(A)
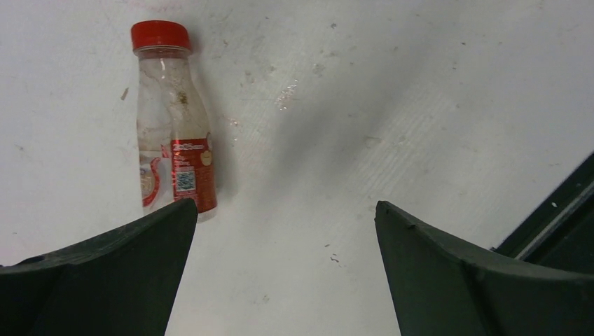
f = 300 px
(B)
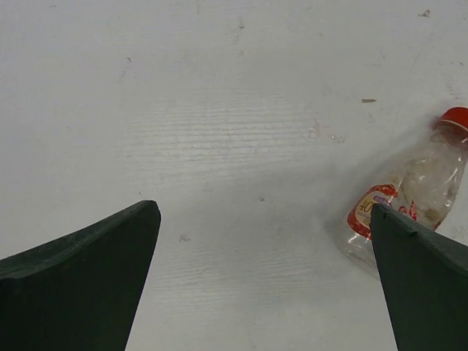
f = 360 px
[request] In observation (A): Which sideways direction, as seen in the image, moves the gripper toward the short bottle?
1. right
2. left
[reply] 2. left
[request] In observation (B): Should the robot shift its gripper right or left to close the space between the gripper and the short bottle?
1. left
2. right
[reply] 2. right
